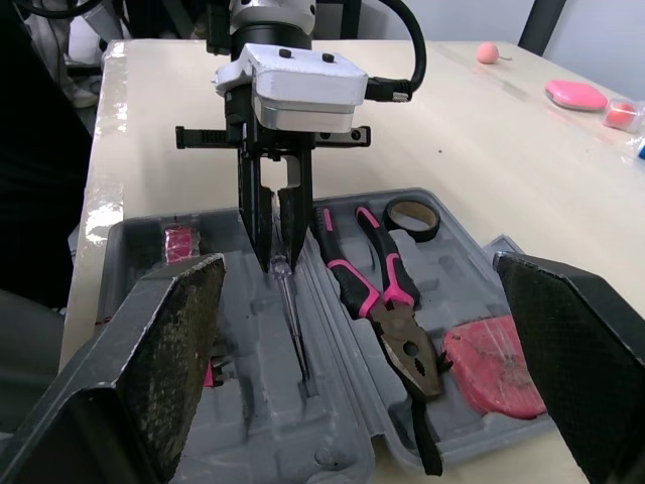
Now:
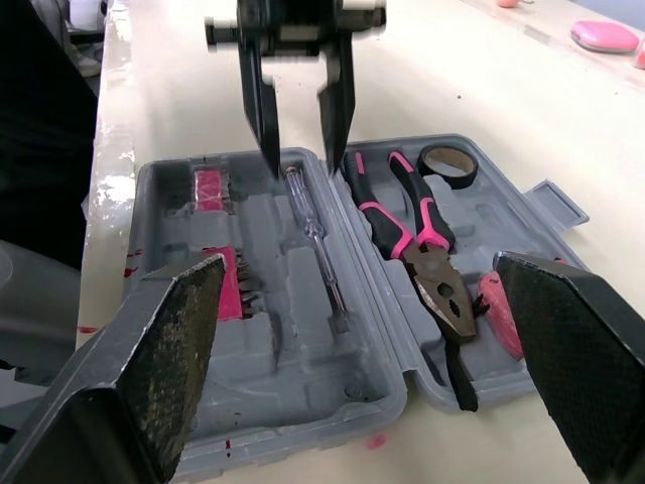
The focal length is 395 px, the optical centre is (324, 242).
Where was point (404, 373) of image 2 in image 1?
[372, 438]
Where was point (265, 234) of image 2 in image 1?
[236, 294]
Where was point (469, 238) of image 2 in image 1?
[433, 292]
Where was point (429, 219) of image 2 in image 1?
[395, 275]
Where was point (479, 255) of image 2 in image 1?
[442, 311]
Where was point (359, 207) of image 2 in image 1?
[327, 265]
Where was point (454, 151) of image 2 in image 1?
[417, 205]
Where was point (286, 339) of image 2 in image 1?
[257, 405]
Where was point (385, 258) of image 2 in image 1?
[353, 317]
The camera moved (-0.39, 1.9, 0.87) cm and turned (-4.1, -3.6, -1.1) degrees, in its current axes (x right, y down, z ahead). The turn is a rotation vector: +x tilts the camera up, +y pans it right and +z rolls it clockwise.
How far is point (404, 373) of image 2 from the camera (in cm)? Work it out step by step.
In image 1: (372, 438)
Lens distortion: small
Corrected for the turn = (372, 438) rotated by (4.1, 3.6, 1.1) degrees = (392, 407)
Parallax in y = 407 - 373 = 34 px
Pixels from centre = 407 - 242 = 165 px
Depth = (focal length × move down - pixels from centre × move ahead) / parallax = (395 × 1.9 - 165 × 0.87) / 34 = (750.5 - 143.55) / 34 = 606.95 / 34 = 17.9 cm
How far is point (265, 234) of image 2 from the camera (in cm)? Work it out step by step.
In image 1: (236, 294)
Lens distortion: small
Corrected for the turn = (236, 294) rotated by (4.1, 3.6, 1.1) degrees = (262, 264)
Parallax in y = 264 - 234 = 30 px
Pixels from centre = 264 - 242 = 22 px
Depth = (focal length × move down - pixels from centre × move ahead) / parallax = (395 × 1.9 - 22 × 0.87) / 30 = (750.5 - 19.14) / 30 = 731.36 / 30 = 24.4 cm
